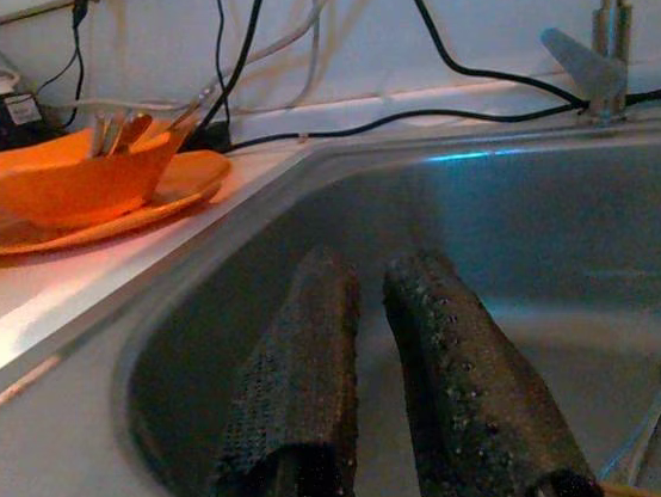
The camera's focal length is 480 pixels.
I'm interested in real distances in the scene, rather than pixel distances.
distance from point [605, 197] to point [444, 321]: 0.356 meters.
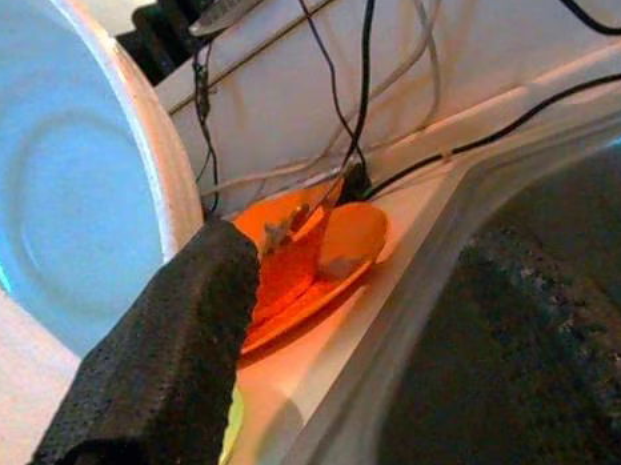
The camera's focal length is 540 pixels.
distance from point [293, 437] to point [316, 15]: 0.400 meters.
